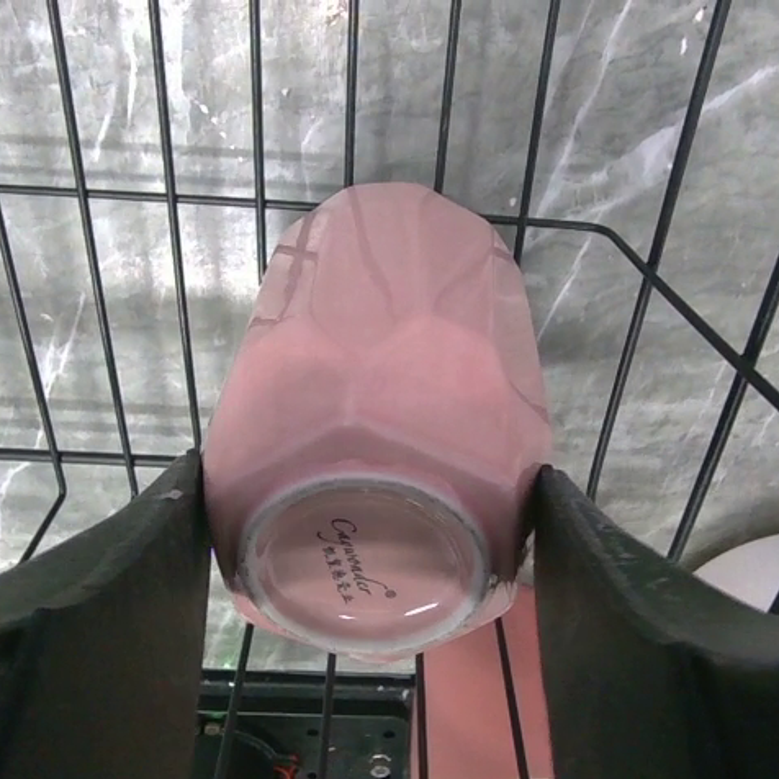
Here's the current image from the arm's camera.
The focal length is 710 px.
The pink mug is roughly 6.2 cm across.
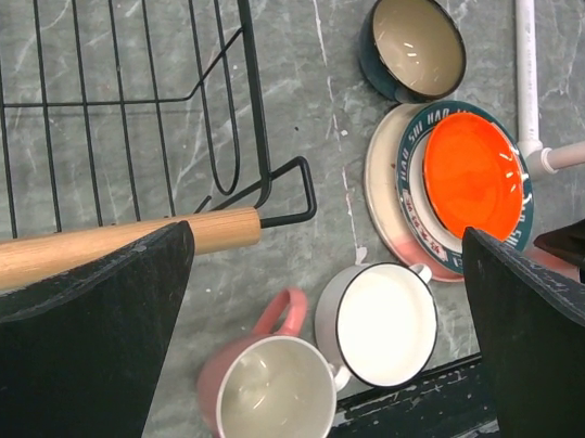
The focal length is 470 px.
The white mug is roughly 11.4 cm across.
